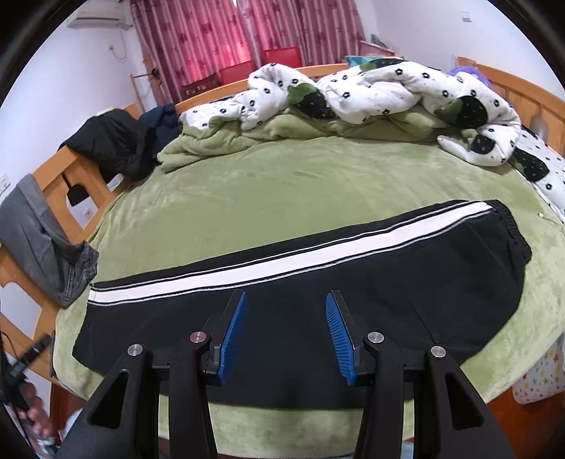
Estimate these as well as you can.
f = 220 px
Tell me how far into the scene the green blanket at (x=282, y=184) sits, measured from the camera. 54.6 cm
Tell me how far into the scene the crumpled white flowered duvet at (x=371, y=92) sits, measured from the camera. 52.5 cm
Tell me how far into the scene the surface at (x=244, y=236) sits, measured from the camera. 43.8 cm
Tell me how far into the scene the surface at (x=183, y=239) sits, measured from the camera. 47.4 cm
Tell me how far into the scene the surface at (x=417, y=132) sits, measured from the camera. 57.2 cm
